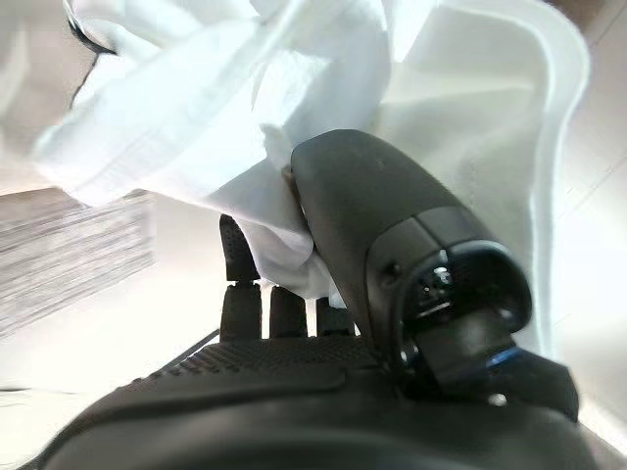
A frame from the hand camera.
Given 1.1 inches, is the spot at [510, 380] nearer the camera than that?

No

What's the length of the vector from the spot at [258, 192] to the spot at [523, 379]?

Approximately 3.2 inches

Does the spot at [258, 192] lie farther from the camera than the spot at [523, 379]?

Yes

